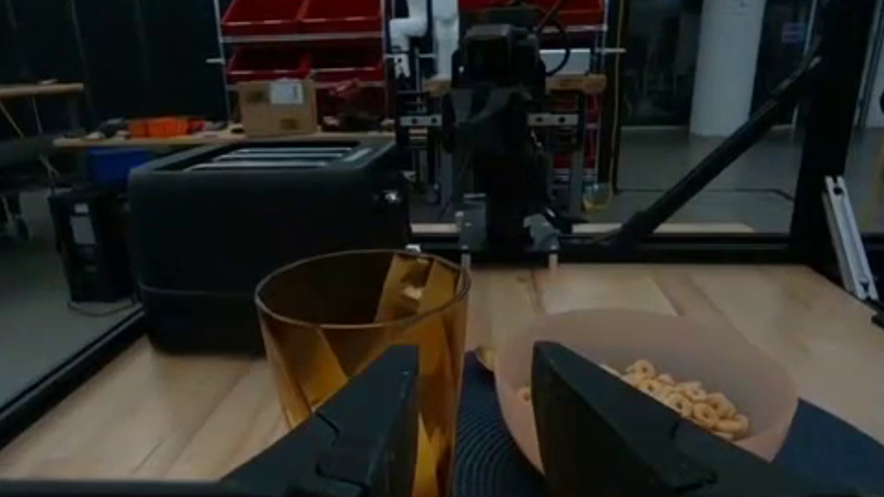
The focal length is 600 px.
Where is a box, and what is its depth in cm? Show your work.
Position in the image: (276, 104)
Edge pixels: (240, 110), (314, 105)
Span in the image = sqrt((314 - 240)^2 + (110 - 105)^2) = 74 px
True span ≈ 34.1 cm
Distance = focal length * true span / span in the image = 600 * 34.1 / 74 = 276.5 cm
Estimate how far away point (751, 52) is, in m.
4.691
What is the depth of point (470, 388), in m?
0.471
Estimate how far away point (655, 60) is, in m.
4.832
